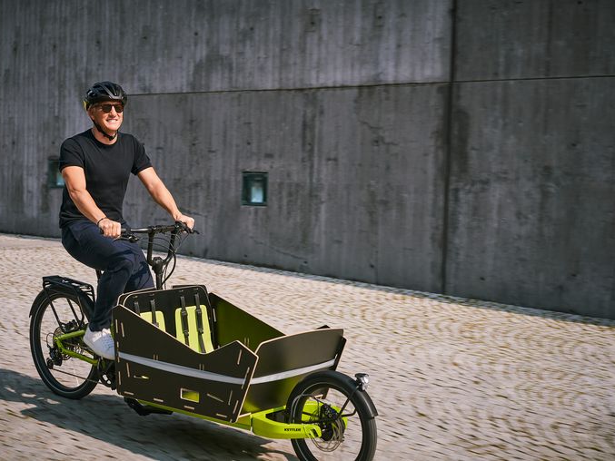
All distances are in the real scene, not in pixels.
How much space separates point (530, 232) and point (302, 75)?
3.80m

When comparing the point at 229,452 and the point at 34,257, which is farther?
the point at 34,257

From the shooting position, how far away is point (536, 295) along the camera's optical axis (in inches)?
348

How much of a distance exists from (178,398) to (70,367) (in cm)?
134

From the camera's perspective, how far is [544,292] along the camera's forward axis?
8.78 metres

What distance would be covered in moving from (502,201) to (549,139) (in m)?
0.84

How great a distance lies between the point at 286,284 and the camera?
9.81 meters

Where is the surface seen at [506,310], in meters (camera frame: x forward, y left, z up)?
(8.68, -2.13, -0.86)

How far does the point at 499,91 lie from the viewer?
907 centimetres

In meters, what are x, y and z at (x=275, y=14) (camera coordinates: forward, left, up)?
(11.02, 0.43, 2.95)

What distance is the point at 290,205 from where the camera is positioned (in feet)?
35.9

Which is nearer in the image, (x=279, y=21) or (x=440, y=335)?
(x=440, y=335)

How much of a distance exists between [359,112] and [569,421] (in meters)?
6.02

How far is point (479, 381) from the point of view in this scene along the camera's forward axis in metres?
5.73

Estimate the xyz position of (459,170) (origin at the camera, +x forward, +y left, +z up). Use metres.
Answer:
(9.41, -1.76, 0.70)

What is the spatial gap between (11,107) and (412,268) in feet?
29.1

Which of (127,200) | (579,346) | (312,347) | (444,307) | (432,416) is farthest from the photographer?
(127,200)

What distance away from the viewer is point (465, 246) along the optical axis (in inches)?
370

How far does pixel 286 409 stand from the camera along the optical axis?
12.7 ft

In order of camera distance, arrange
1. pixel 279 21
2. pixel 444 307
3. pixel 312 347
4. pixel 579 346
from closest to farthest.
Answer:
pixel 312 347, pixel 579 346, pixel 444 307, pixel 279 21

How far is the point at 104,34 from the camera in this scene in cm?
1322

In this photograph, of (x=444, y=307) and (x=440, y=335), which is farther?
(x=444, y=307)

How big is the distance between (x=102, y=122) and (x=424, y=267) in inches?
225
